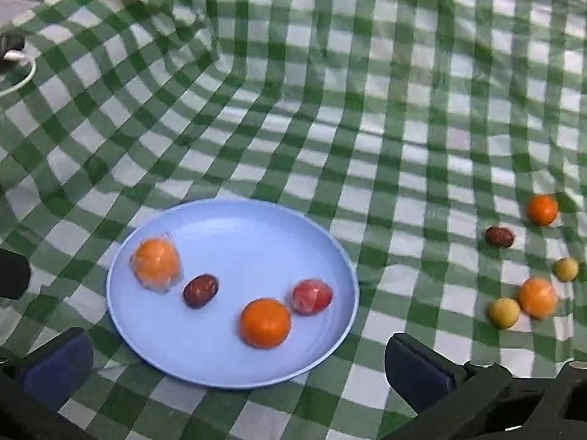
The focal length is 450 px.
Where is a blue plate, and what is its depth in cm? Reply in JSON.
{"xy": [244, 223], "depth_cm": 41.9}
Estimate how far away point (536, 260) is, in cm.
39.8
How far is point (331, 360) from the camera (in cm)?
32.1
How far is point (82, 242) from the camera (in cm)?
39.3
